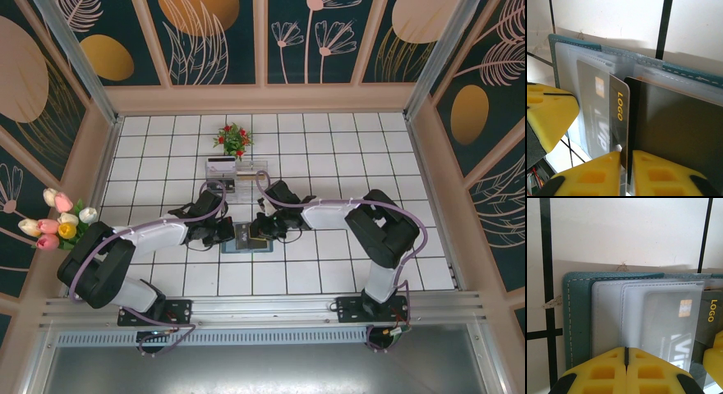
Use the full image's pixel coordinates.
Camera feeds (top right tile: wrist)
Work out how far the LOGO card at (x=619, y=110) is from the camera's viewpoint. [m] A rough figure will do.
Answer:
0.08
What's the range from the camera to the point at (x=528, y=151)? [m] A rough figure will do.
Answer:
0.10
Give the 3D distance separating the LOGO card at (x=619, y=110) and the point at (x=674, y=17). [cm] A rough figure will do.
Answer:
5
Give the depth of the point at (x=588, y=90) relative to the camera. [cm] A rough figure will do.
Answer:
11
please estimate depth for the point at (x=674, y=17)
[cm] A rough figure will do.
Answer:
7
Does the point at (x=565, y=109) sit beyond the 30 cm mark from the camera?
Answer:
No
